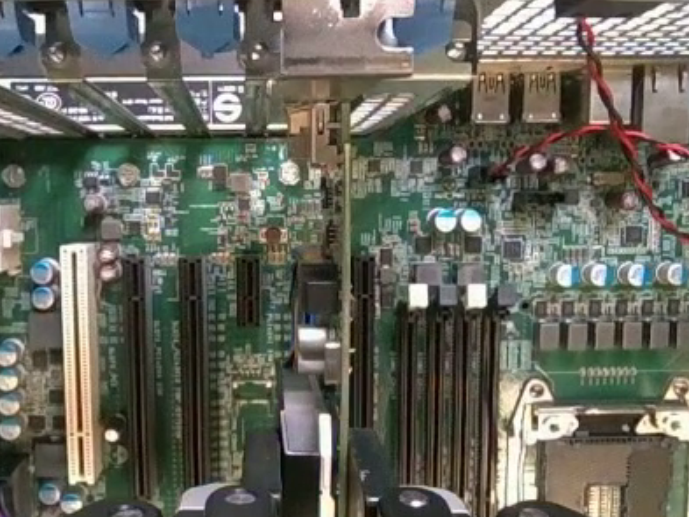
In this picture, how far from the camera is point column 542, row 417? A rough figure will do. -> 0.27 m
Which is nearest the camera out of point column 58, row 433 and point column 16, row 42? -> Point column 16, row 42
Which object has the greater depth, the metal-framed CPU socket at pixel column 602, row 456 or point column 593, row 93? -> The metal-framed CPU socket at pixel column 602, row 456
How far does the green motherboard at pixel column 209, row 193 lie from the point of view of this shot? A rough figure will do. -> 0.25 m
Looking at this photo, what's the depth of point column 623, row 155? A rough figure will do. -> 0.27 m
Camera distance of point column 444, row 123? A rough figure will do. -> 0.26 m
